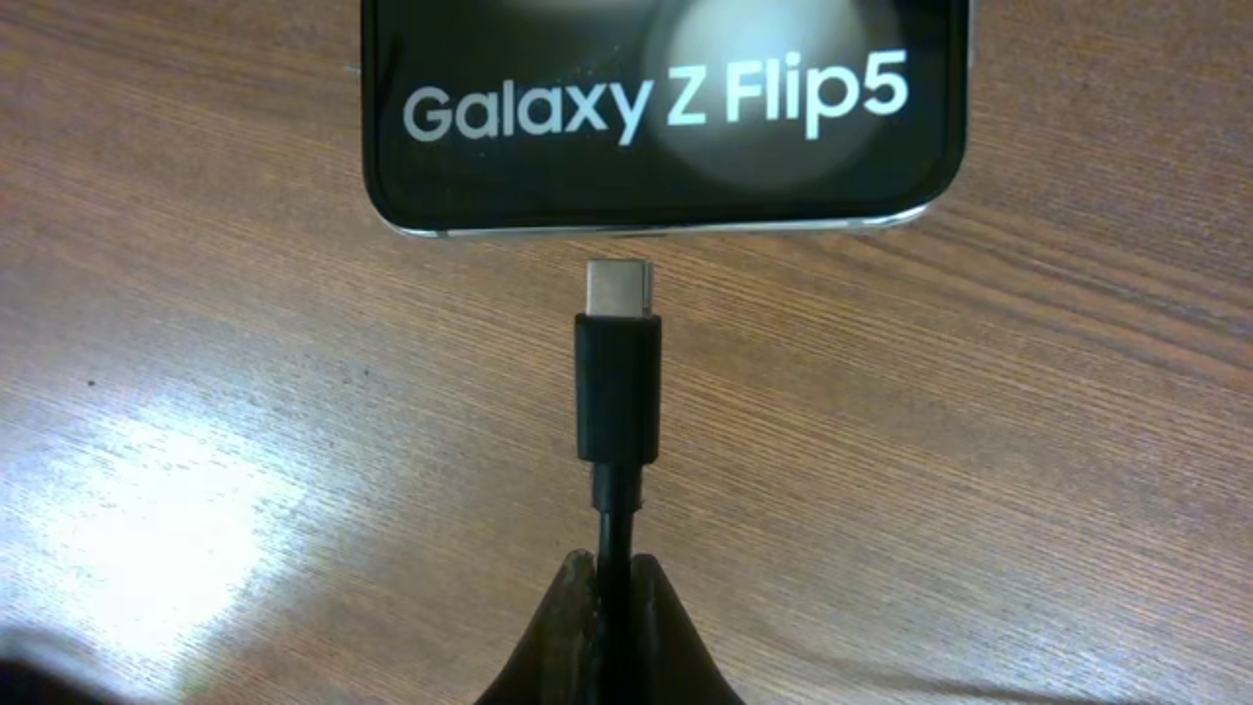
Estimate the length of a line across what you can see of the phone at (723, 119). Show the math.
True size ~ 6.8 cm
Opposite edges: (363, 119), (968, 119)
Apparent size = 968 - 363 = 605 px
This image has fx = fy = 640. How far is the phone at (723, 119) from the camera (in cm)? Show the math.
Depth = focal length * true size / apparent size = 640 * 6.8 / 605 = 7.2 cm
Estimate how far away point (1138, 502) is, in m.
0.236
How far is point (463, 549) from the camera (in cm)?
28.4
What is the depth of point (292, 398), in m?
0.302
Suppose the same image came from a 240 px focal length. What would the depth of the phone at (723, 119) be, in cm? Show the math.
Depth = focal length * true size / apparent size = 240 * 6.8 / 605 = 2.7 cm
